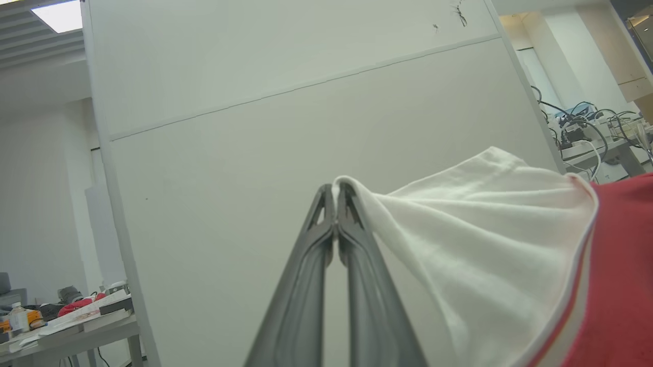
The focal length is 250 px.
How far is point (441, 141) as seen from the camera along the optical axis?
0.652 m

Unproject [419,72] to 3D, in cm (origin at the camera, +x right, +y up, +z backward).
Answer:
(25.5, 27.8, -66.7)

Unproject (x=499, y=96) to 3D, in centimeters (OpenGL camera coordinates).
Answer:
(48.8, 22.2, -68.2)

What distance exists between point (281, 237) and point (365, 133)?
0.327 metres

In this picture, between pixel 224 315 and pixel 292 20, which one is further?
pixel 292 20

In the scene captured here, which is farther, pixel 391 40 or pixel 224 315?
pixel 391 40

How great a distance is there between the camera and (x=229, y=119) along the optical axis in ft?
1.975

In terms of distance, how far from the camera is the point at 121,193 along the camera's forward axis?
56.7 cm

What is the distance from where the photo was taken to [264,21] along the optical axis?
2.126ft

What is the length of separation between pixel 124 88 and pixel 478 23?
0.988m

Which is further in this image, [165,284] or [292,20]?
[292,20]

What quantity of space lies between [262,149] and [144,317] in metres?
0.462

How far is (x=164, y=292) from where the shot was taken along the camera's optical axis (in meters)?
0.548

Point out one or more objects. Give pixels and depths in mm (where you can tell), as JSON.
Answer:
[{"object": "white sleeve", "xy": [475, 234]}, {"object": "white partition wall", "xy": [306, 127], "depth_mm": 619}]

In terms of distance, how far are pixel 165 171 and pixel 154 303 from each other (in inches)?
11.81

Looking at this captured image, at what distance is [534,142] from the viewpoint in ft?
2.227

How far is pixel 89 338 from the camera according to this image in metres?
0.629

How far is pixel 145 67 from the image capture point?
2.009 feet
